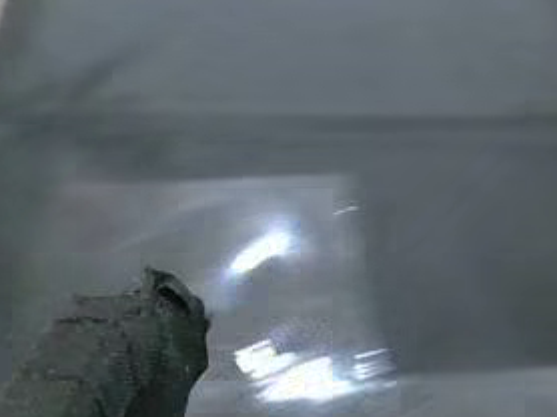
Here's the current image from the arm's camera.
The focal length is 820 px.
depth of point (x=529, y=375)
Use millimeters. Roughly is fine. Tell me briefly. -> From where the picture was taken, point (x=529, y=375) is about 160 millimetres away.
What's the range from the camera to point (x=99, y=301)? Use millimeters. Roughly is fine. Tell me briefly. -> In this image, the depth of point (x=99, y=301) is roughly 94 millimetres.
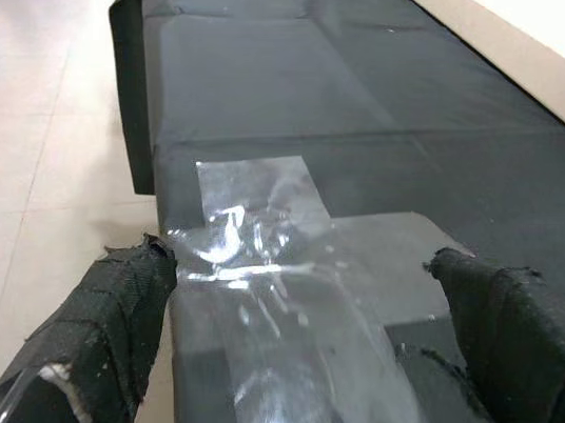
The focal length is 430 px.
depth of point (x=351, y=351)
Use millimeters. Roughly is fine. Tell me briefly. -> From where the picture was taken, point (x=351, y=351) is about 156 millimetres away.
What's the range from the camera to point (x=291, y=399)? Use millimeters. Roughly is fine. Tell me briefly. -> In this image, the depth of point (x=291, y=399) is roughly 142 millimetres.
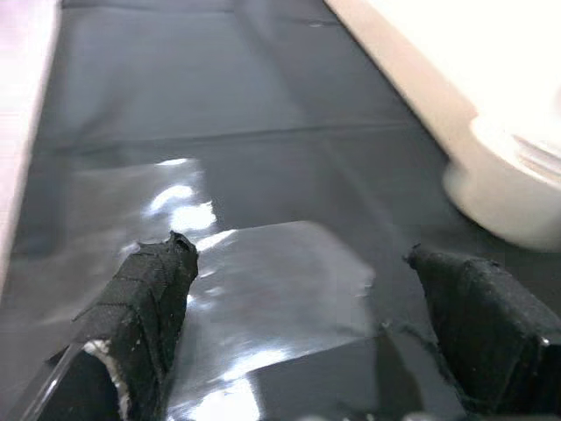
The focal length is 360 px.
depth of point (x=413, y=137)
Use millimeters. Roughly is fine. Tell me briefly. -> From where the picture was taken, point (x=413, y=137) is about 260 millimetres away.
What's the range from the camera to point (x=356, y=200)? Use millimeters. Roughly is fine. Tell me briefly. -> In this image, the depth of point (x=356, y=200) is roughly 204 millimetres.
